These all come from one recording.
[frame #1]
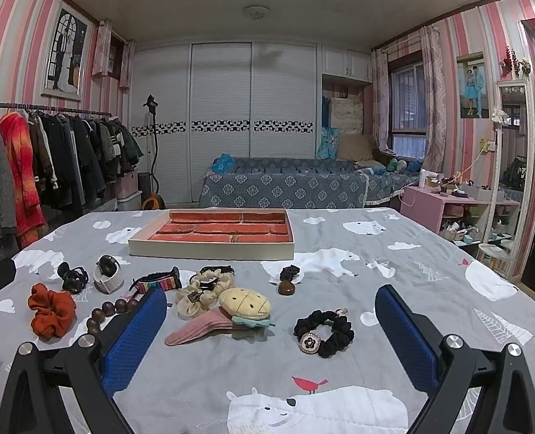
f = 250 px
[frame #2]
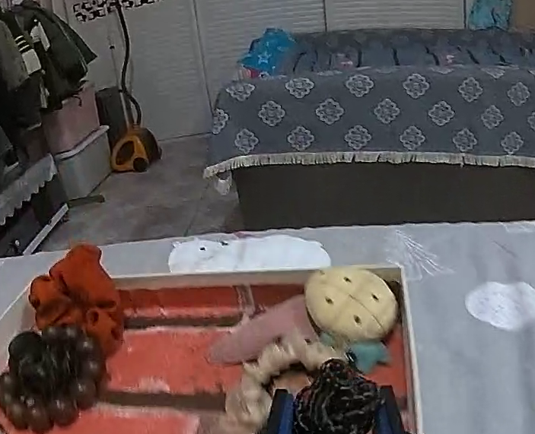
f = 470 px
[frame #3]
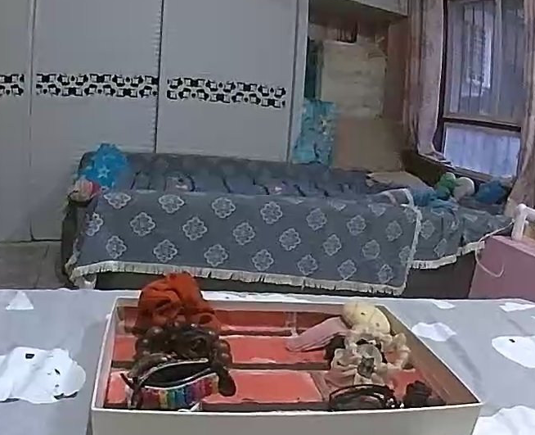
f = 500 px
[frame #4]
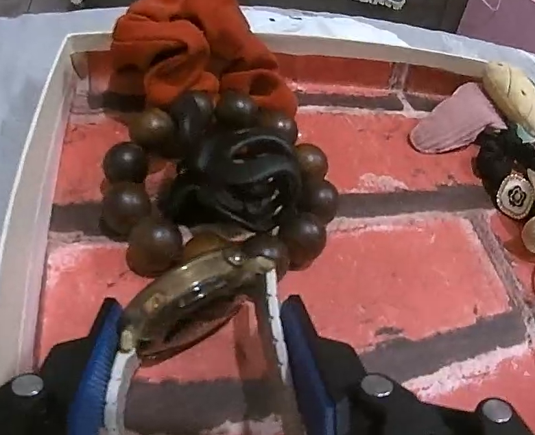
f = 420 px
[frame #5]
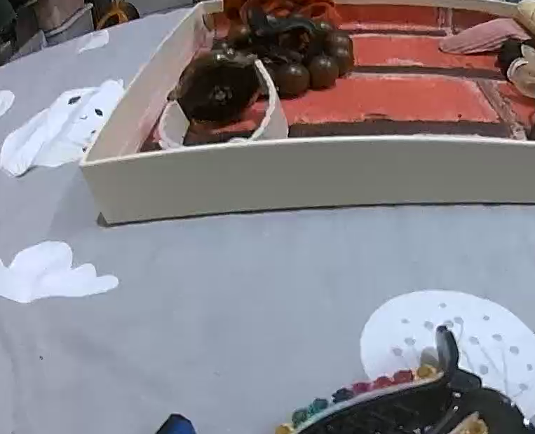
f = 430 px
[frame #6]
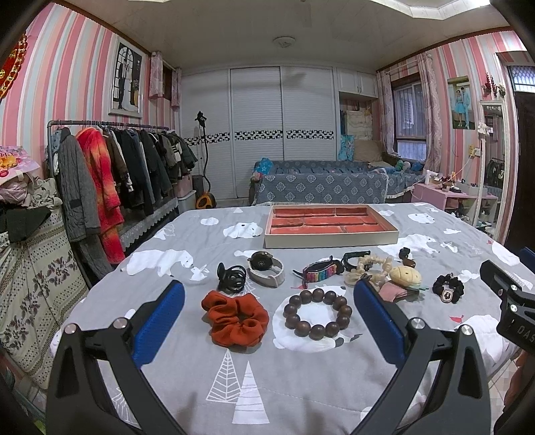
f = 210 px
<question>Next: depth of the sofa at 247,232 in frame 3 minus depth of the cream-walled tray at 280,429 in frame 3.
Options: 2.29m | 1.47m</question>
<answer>1.47m</answer>
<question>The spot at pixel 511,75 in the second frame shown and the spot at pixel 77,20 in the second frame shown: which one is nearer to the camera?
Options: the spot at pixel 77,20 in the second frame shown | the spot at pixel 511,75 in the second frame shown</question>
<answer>the spot at pixel 511,75 in the second frame shown</answer>
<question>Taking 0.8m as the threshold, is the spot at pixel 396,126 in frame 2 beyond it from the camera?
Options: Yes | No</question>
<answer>Yes</answer>
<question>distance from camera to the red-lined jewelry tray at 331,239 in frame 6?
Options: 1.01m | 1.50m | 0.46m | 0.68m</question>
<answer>0.46m</answer>
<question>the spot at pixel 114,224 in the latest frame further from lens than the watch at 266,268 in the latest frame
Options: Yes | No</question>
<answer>Yes</answer>
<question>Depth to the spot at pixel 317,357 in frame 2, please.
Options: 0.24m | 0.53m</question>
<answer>0.24m</answer>
